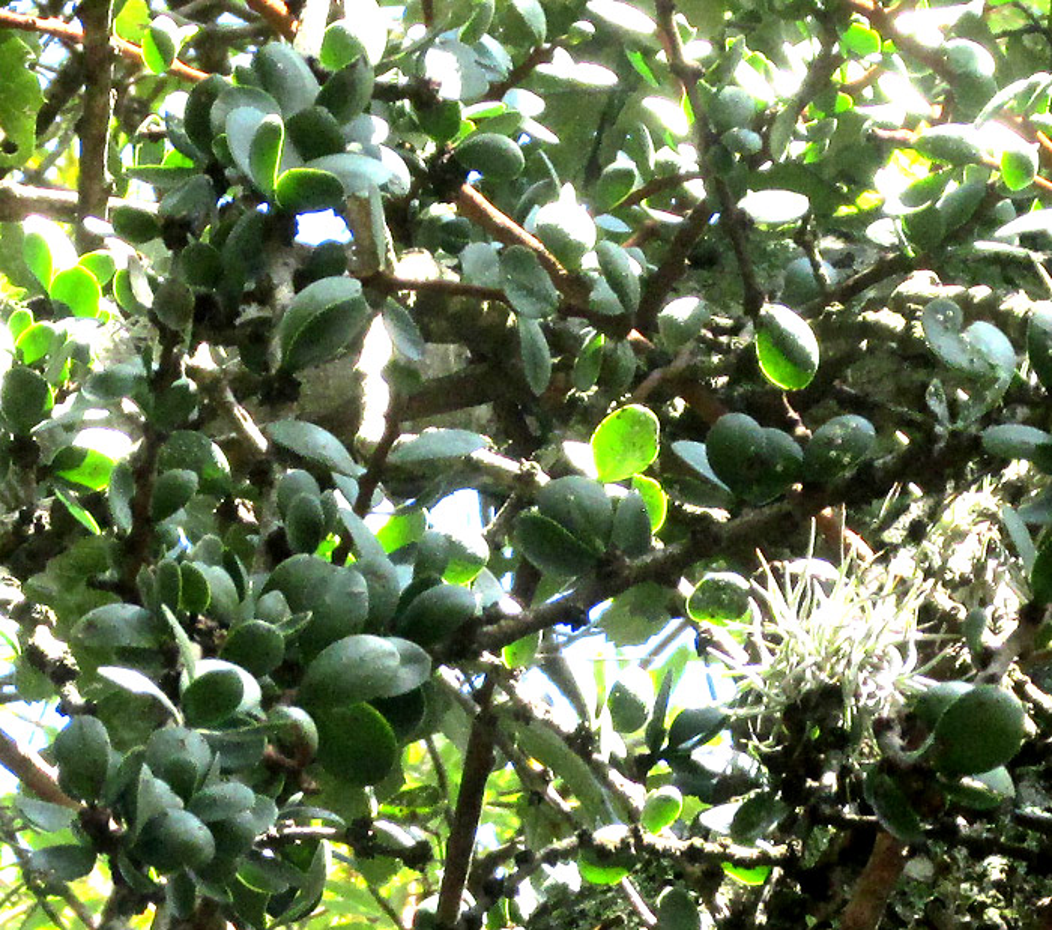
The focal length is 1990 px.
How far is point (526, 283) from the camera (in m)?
0.597
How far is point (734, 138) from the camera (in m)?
0.668
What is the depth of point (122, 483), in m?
0.545
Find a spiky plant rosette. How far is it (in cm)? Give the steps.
Location: (830, 643)
Opposite edges: (740, 690), (928, 586)
Size in pixels = √((928 − 740)² + (690 − 586)²) = 215 px
Real size ≈ 6.0 cm
Distance from the camera = focal length × real size / size in pixels = 1990 × 6.0 / 215 = 55.5 cm
